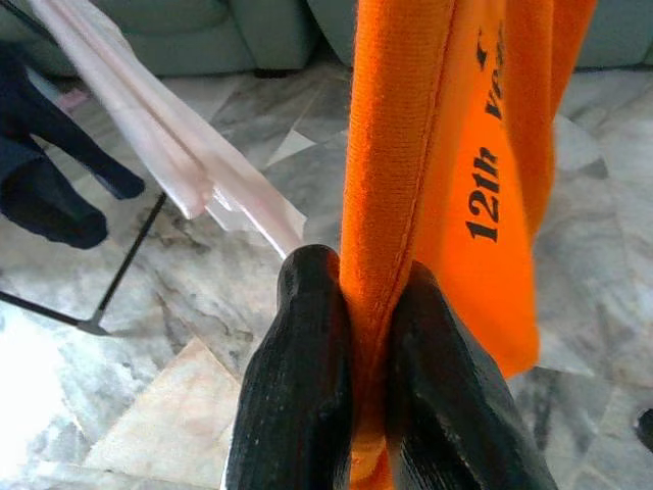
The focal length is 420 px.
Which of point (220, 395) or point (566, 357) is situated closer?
point (566, 357)

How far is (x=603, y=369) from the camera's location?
664 millimetres

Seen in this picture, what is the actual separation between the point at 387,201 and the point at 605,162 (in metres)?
1.00

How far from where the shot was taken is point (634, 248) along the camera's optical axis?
76.2 cm

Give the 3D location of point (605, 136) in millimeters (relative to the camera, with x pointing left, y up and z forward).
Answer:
(-603, 233, 887)

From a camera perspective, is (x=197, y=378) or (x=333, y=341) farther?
(x=197, y=378)

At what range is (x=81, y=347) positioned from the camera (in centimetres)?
99.5

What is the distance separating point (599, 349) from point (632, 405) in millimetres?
91

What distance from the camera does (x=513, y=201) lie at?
0.687ft

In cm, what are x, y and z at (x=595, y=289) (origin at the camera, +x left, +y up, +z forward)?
(-48.3, -8.3, 73.7)

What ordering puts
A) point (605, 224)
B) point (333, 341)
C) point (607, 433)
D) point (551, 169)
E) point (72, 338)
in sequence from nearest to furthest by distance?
point (333, 341) < point (551, 169) < point (607, 433) < point (605, 224) < point (72, 338)

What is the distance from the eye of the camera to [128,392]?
898 millimetres

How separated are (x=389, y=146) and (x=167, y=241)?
110.4 cm

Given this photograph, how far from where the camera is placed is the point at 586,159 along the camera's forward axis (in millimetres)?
875

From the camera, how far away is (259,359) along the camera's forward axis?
0.202 feet

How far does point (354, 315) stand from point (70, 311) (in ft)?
3.98

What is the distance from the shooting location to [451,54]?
0.209 feet

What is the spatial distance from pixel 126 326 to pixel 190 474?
15.38 inches

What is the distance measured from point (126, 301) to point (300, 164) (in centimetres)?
55.6

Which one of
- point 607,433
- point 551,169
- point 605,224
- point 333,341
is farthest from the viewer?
point 605,224

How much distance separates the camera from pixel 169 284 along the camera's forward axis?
1.01 meters

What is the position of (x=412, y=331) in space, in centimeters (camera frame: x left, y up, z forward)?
(-1.3, -1.3, 6.2)
